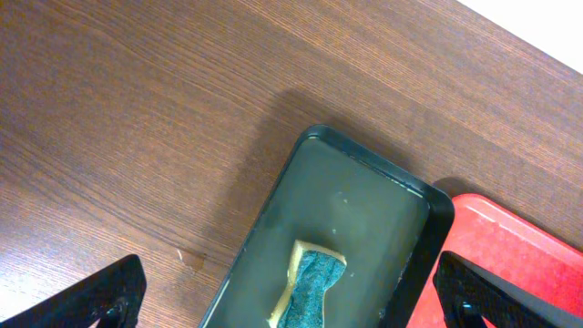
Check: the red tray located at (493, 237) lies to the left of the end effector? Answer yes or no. no
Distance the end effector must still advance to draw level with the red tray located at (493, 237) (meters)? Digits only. 0.214
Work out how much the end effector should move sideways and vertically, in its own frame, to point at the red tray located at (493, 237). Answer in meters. right by 0.247 and down by 0.167
